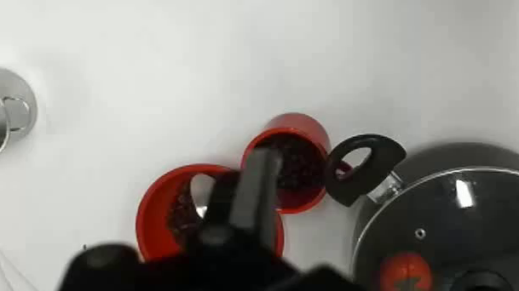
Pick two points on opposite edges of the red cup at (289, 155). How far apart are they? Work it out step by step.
True size ≈ 9.6 cm
Edges: (265, 125), (323, 196)
Size in the image = √((323 − 265)² + (196 − 125)²) = 92 px
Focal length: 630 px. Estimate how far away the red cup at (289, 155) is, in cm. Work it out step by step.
Depth = focal length × true size ÷ size in the image = 630 × 9.6 ÷ 92 = 65.7 cm
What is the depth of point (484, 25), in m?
0.651
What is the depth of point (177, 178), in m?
0.675
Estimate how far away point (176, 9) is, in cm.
67.3
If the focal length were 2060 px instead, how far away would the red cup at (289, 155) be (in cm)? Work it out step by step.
Depth = focal length × true size ÷ size in the image = 2060 × 9.6 ÷ 92 = 215.0 cm
